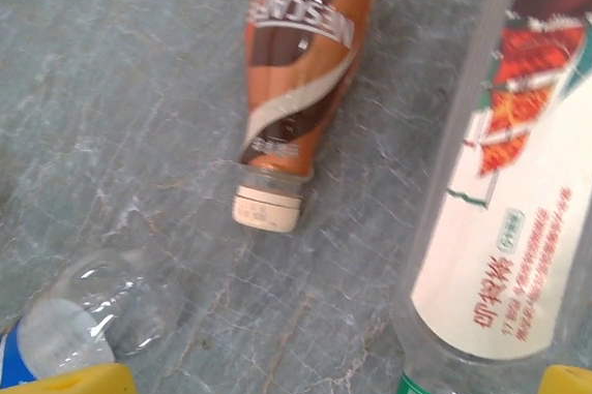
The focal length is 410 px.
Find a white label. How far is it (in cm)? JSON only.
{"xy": [493, 276], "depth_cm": 12.3}
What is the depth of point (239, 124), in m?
0.240
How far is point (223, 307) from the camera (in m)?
0.226
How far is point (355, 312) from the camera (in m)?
0.200
